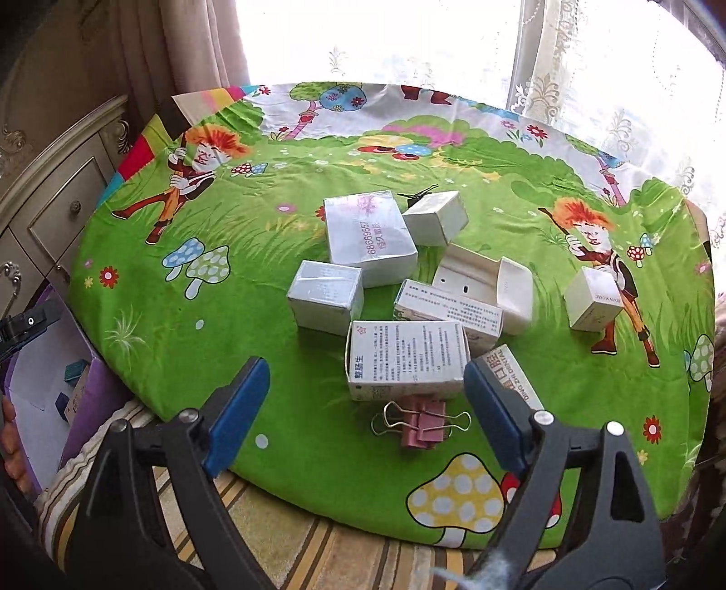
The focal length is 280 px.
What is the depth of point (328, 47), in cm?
44.3
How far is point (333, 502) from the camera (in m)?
0.129
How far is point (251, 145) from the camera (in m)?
0.423
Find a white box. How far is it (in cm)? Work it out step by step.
Position in the image: (369, 236)
Endpoints: (328, 245), (409, 234)
Size in pixels = √((409 − 328)² + (245 − 234)²) = 82 px
Physical size ≈ 6.4 cm
Distance from the camera = focal length × physical size ÷ size in pixels = 280 × 6.4 ÷ 82 = 21.9 cm
